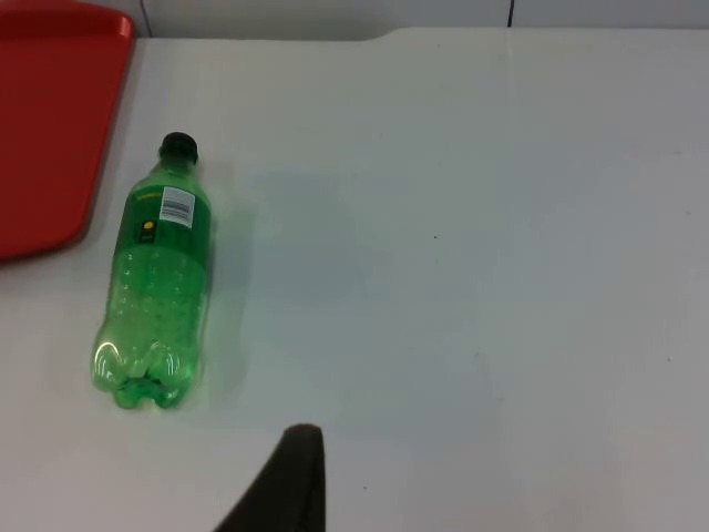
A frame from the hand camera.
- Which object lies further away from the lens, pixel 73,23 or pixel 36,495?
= pixel 73,23
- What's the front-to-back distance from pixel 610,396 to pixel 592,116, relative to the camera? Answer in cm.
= 18.3
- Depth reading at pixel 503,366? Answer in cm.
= 45.5
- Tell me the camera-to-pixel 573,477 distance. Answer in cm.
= 40.4
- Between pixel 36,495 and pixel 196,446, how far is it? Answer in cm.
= 9.7
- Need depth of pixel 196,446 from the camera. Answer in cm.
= 42.7
